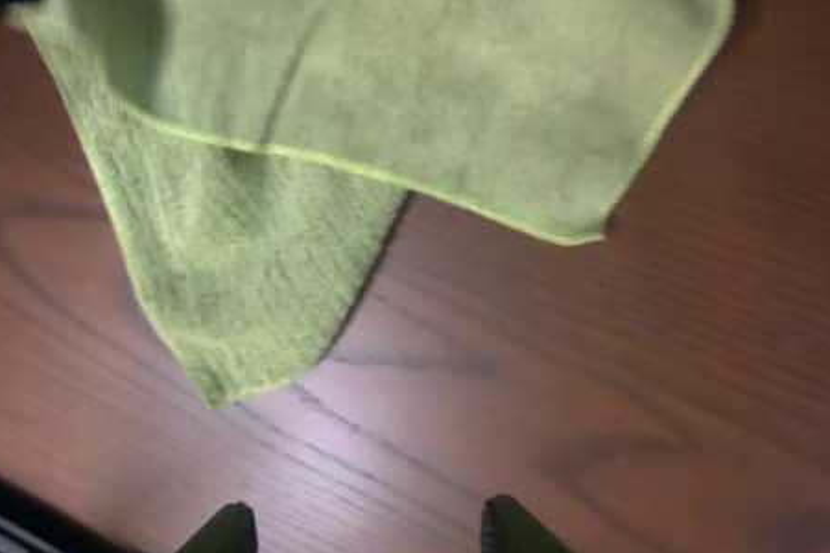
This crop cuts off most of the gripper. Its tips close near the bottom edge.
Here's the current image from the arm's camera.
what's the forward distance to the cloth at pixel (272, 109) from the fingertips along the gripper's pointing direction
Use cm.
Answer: ~19.1 cm
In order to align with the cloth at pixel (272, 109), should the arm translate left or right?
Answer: Left
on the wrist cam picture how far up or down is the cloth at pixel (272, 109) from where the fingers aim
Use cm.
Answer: Up 5.0 cm
